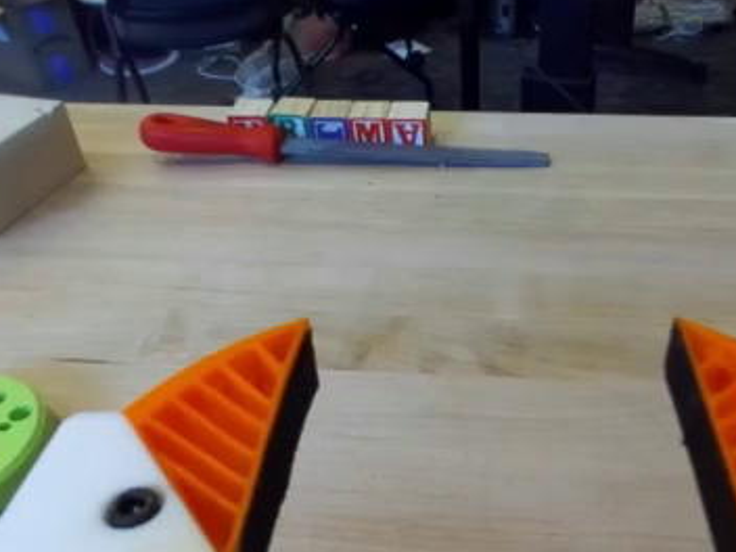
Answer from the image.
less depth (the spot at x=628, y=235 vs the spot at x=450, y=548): The spot at x=450, y=548.
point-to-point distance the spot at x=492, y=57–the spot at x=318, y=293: 254.4 centimetres.
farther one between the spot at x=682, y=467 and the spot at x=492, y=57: The spot at x=492, y=57.
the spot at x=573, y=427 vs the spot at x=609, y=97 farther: The spot at x=609, y=97.
